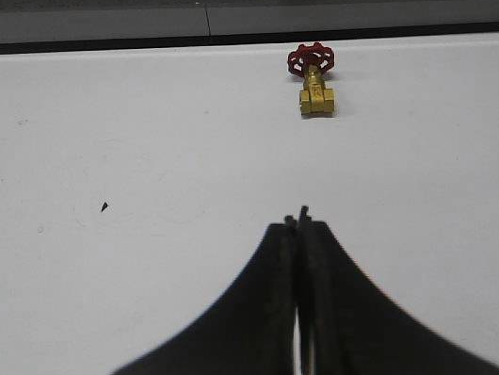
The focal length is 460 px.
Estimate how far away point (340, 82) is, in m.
0.513
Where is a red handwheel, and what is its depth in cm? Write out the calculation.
Pixel: (317, 55)
Edge pixels: (288, 62), (333, 56)
Size in the image = √((333 − 288)² + (62 − 56)²) = 45 px
Real size ≈ 4.8 cm
Depth = focal length × real size / size in the image = 460 × 4.8 / 45 = 49.1 cm
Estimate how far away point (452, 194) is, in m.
0.409
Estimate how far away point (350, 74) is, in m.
0.521
